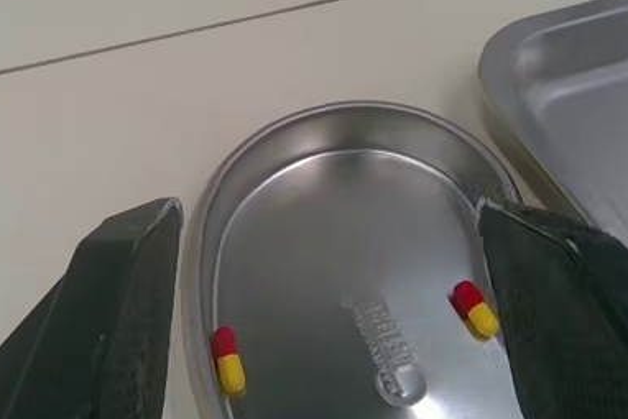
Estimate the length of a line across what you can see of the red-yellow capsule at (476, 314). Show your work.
Real size ≈ 1.9 cm
Edge pixels: (457, 285), (492, 337)
Apparent size = √((492 − 457)² + (337 − 285)²) = 63 px
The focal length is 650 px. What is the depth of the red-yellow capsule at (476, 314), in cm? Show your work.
Distance from the camera = focal length × real size ÷ apparent size = 650 × 1.9 ÷ 63 = 19.6 cm
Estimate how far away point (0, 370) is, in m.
0.065
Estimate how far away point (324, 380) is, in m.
0.197
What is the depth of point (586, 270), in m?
0.072
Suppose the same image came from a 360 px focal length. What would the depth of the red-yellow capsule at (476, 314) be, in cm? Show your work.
Distance from the camera = focal length × real size ÷ apparent size = 360 × 1.9 ÷ 63 = 10.9 cm
